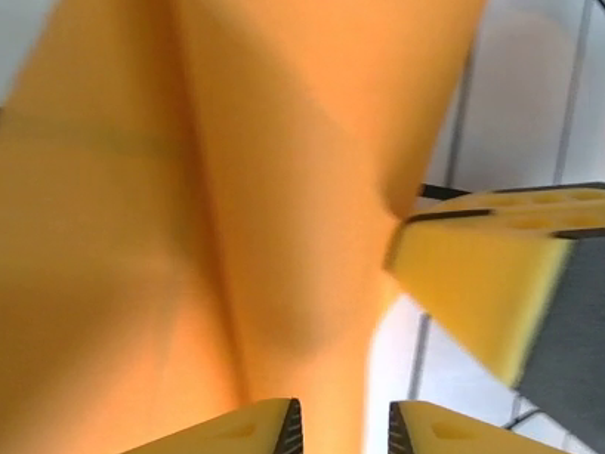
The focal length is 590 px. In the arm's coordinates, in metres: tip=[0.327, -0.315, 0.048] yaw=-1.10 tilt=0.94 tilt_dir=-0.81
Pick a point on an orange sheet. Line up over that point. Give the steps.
Orange sheet: pixel (157, 258)
Going straight down, the gripper lands at: (194, 359)
Error right in the image ≈ -0.007 m
Error up in the image ≈ 0.022 m
Image right, in the arm's axes = (cos(yaw), sin(yaw)) = (cos(-1.10), sin(-1.10)) = (0.454, -0.891)
Image up, in the arm's axes = (-sin(yaw), cos(yaw)) = (0.891, 0.454)
Move = error right × image right + error up × image up = -0.007 × (0.454, -0.891) + 0.022 × (0.891, 0.454) = (0.016, 0.016) m
New position = tip + move = (0.327, -0.315) + (0.016, 0.016) = (0.343, -0.299) m
Distance to move = √(0.016² + 0.016²) = 0.023 m
Lined up before moving (within 0.02 m)? 0.023 ≥ 0.02, so no
